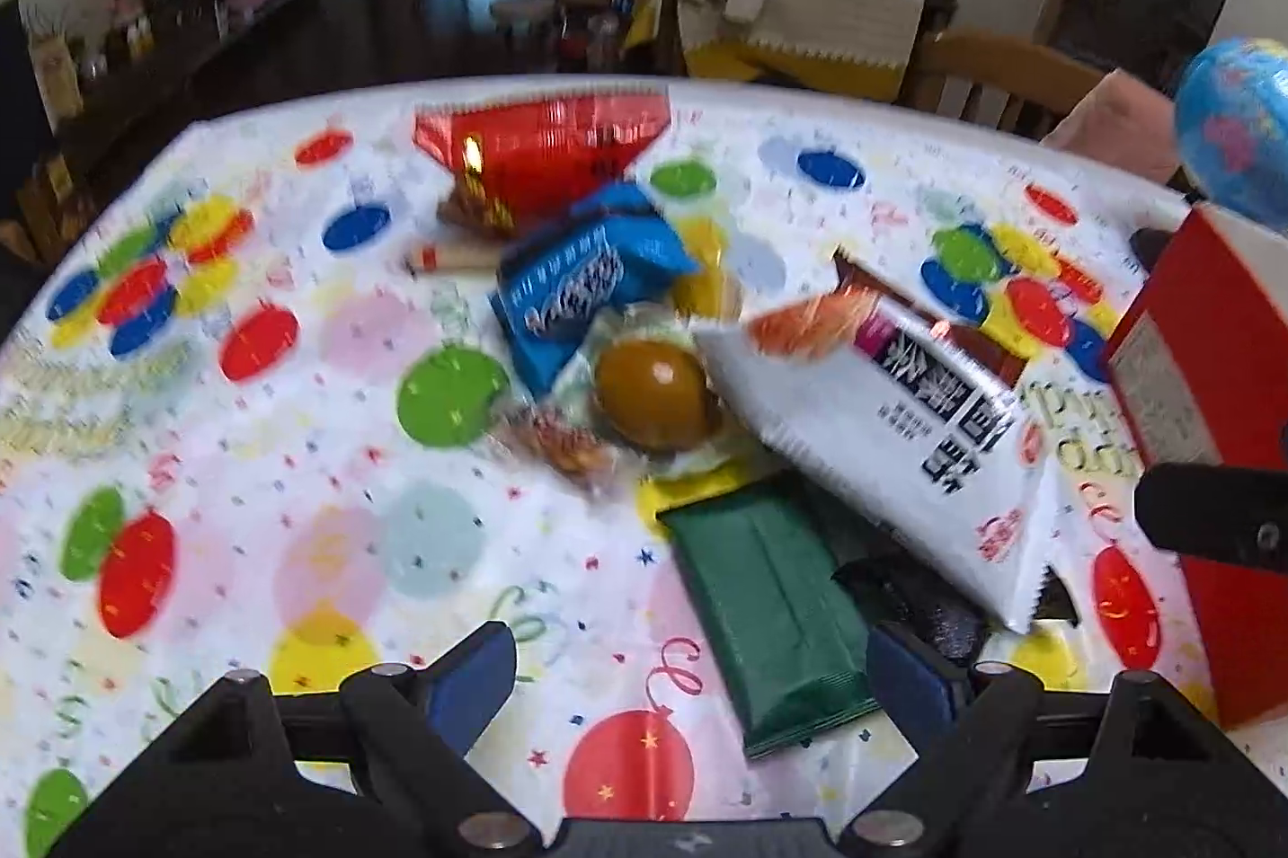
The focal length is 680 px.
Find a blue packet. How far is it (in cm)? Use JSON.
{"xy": [611, 252], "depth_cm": 22.8}
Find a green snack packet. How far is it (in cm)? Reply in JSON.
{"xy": [756, 552], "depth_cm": 20.8}
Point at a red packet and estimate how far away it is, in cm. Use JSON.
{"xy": [521, 162], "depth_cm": 24.5}
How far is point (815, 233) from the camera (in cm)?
33.2
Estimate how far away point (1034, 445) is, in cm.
18.1
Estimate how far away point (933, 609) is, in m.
0.186
